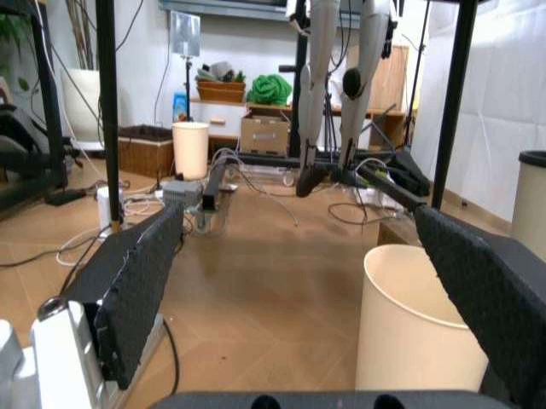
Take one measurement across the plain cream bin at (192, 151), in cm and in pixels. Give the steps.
Real size ≈ 21.3 cm
Opposite edges: (174, 151), (207, 151)
Size in pixels = 207 - 174 = 33 px
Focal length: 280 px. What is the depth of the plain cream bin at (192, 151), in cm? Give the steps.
Distance = focal length · real size / size in pixels = 280 · 21.3 / 33 = 180.7 cm
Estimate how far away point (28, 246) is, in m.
1.024
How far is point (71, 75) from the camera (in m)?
1.980
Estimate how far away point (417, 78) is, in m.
2.175
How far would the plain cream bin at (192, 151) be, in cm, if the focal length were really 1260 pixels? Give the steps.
Distance = focal length · real size / size in pixels = 1260 · 21.3 / 33 = 813.3 cm
